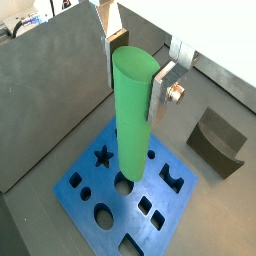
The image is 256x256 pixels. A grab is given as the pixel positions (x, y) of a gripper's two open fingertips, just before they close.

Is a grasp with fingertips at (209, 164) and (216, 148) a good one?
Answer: Yes

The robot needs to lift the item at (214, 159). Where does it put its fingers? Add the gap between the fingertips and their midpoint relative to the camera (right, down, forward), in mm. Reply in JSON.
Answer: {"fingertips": [[210, 166], [219, 148]], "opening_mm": 53, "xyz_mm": [229, 54, 392]}

